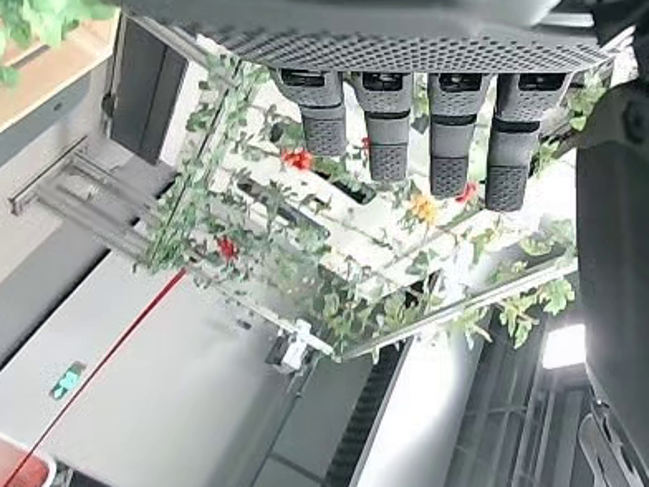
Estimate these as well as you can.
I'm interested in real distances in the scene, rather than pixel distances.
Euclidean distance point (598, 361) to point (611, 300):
1.6cm
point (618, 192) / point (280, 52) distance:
5.9cm
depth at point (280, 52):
8.8cm
